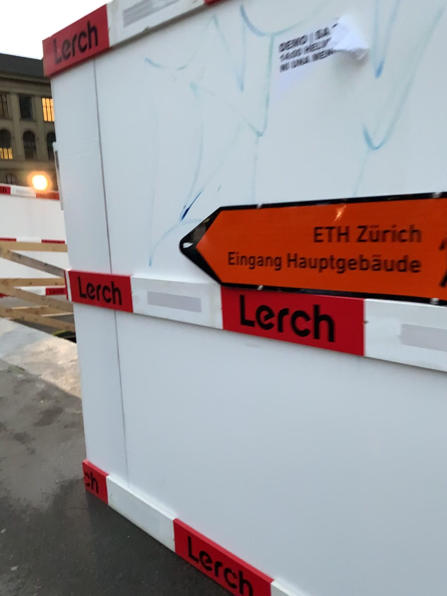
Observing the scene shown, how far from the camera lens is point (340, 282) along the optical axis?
1.26 metres

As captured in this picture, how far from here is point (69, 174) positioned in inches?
84.4

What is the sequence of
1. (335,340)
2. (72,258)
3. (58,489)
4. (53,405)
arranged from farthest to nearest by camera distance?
(53,405) → (58,489) → (72,258) → (335,340)

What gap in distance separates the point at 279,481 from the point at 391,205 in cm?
94

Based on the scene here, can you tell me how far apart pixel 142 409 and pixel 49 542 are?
0.69 meters

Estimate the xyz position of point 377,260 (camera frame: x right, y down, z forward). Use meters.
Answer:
(0.37, -0.07, 1.18)

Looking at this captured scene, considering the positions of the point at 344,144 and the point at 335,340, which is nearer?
the point at 344,144

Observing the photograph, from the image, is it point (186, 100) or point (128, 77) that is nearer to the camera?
point (186, 100)

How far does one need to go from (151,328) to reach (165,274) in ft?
0.79

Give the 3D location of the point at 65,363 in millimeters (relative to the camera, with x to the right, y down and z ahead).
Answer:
(-1362, 621, 4277)

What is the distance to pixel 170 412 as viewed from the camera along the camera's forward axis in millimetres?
1917

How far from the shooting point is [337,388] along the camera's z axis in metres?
1.32

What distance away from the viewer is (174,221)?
5.65ft

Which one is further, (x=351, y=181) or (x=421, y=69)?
(x=351, y=181)

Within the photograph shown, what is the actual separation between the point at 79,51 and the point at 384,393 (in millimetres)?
1709

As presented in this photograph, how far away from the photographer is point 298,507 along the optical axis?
1.54 metres

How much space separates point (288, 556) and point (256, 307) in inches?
32.5

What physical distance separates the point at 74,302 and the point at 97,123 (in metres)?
0.82

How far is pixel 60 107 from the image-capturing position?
83.8 inches

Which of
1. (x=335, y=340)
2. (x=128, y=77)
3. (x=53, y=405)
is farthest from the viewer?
(x=53, y=405)

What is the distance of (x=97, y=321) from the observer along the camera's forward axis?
7.21 ft

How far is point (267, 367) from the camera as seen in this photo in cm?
149

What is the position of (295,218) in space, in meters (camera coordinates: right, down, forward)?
(0.20, -0.19, 1.33)
